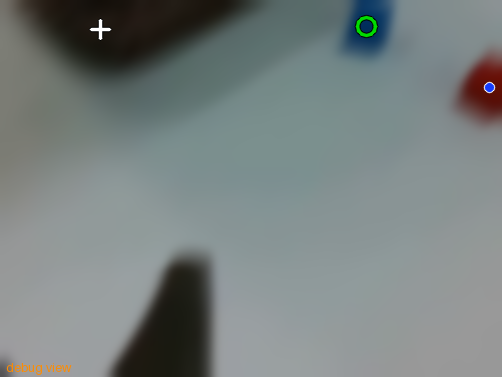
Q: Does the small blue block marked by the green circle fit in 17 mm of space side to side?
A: no
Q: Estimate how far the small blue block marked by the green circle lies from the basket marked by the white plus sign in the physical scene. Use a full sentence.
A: The distance of the basket marked by the white plus sign from the small blue block marked by the green circle is about 204 mm.
